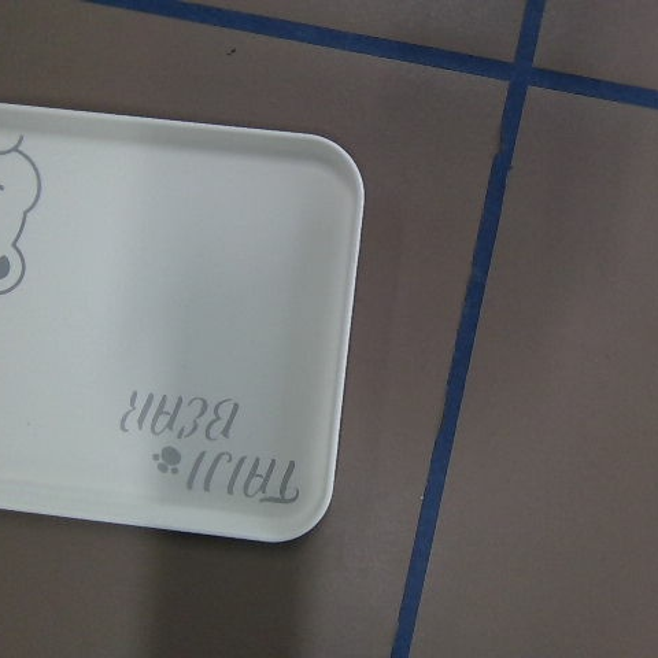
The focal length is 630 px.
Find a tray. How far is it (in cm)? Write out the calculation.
Position in the image: (148, 273)
Endpoints: (114, 521), (154, 120)
Apparent span = √((154 - 114)² + (521 - 120)²) = 403 px
True span ≈ 22.6 cm
Distance = focal length · true span / apparent span = 630 · 22.6 / 403 = 35.3 cm
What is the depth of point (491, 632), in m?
0.360
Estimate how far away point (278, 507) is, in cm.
35.9
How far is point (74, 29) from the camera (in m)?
0.354
